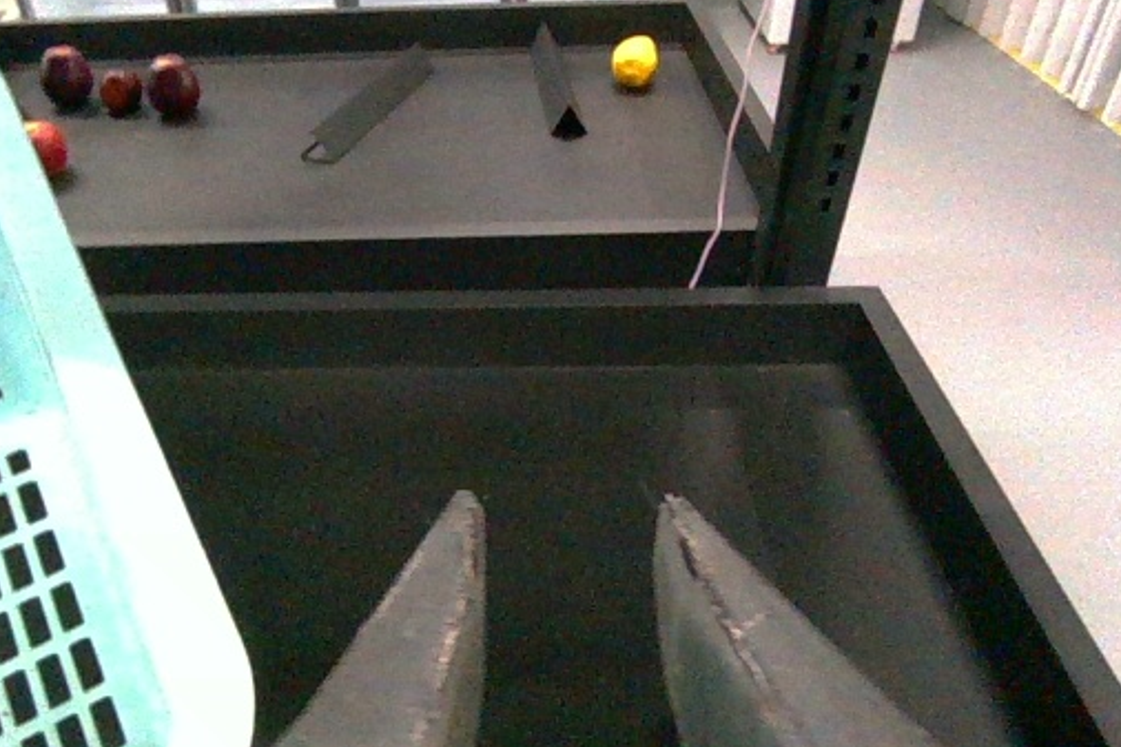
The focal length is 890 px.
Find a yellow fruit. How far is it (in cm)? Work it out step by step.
Pixel: (632, 58)
Edge pixels: (634, 36), (634, 91)
Apparent size = 91 - 36 = 55 px
True size ≈ 8.3 cm
Depth = focal length · true size / apparent size = 890 · 8.3 / 55 = 134.3 cm
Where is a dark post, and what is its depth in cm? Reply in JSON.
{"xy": [856, 34], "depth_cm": 65.7}
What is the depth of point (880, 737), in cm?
6.4
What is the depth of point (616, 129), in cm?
121.1
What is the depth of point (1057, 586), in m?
0.526
